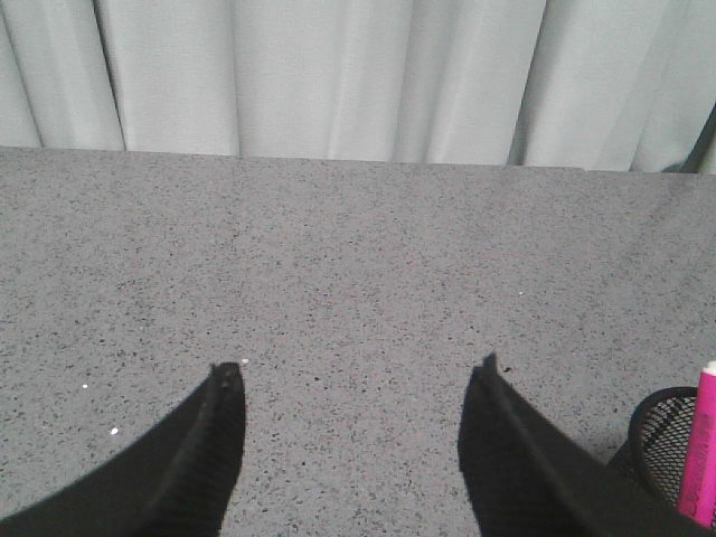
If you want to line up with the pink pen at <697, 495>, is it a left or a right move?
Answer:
Right.
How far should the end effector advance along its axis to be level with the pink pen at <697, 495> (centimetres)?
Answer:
8.3 cm.
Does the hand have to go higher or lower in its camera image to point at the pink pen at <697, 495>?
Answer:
Down.
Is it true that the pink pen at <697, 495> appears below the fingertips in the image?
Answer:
Yes.
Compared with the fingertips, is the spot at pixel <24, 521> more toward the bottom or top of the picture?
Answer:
Bottom.
